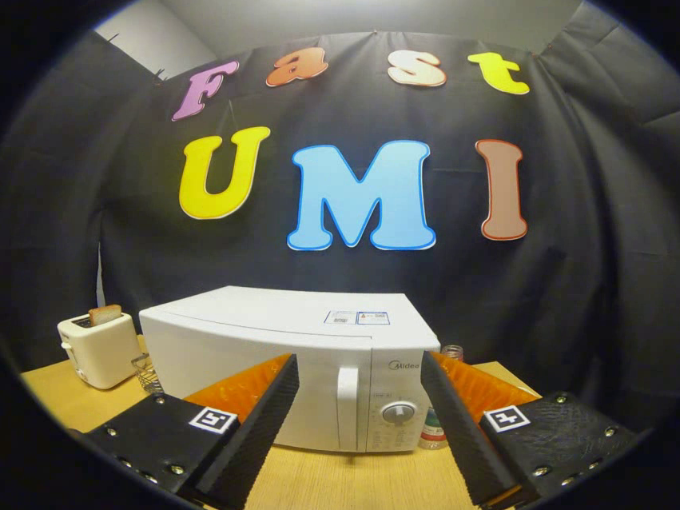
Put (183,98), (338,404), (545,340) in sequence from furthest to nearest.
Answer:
(183,98) > (545,340) > (338,404)

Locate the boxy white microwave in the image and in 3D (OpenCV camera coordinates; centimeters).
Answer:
[317,387], at (-2.7, 16.1, 24.5)

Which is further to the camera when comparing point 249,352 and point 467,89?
point 467,89

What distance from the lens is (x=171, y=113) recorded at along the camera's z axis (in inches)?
28.56

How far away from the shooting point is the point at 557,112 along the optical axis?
18.68 inches

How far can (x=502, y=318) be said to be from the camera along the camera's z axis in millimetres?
537

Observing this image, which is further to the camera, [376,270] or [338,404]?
[376,270]

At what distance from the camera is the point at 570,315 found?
47.2 cm

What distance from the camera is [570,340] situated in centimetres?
46.5

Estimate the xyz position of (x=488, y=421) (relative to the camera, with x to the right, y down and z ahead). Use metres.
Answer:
(0.049, 0.066, 0.061)

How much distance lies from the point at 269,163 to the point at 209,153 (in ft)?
0.74

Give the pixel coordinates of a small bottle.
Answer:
[452, 352]

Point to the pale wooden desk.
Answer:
(340,491)

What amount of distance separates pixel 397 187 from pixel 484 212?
22.0 cm

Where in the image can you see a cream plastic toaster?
[99, 348]

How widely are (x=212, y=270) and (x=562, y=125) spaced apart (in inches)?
44.57

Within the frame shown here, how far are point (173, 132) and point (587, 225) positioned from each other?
4.451ft

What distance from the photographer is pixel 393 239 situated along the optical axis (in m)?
0.57

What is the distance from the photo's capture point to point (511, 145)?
53.0cm

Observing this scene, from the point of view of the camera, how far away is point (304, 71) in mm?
656

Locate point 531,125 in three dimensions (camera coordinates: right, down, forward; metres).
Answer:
(0.546, -0.439, 0.516)
